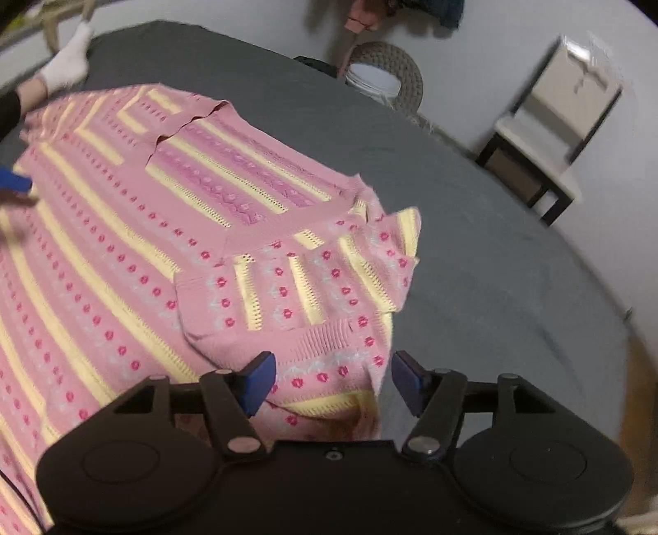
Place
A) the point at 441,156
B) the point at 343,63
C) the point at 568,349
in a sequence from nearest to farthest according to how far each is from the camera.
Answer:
1. the point at 568,349
2. the point at 441,156
3. the point at 343,63

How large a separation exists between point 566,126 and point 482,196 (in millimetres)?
1155

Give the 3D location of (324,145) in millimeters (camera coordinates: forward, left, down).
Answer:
(354, 14, -170)

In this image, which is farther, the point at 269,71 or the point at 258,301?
the point at 269,71

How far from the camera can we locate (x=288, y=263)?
9.63 inches

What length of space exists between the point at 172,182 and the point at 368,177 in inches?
8.59

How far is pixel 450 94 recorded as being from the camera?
4.216ft

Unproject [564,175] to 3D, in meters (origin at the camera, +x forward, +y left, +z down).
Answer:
(0.922, -0.924, -0.432)

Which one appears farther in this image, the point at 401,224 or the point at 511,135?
the point at 511,135

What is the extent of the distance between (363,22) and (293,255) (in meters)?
1.364

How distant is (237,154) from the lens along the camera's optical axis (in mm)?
304

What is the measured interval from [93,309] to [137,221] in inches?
3.43

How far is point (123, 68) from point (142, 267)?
509mm

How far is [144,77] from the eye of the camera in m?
0.365

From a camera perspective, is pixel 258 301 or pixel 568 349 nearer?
pixel 258 301

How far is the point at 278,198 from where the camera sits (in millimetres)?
285

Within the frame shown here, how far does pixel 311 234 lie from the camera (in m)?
0.269

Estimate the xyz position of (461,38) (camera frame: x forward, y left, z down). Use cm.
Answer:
(103.9, -61.1, -118.4)

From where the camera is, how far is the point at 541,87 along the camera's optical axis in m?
0.909

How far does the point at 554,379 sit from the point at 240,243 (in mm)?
368

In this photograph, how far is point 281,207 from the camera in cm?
27.9

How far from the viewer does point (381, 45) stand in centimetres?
125.4

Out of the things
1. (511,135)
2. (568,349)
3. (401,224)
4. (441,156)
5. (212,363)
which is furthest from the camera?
(511,135)
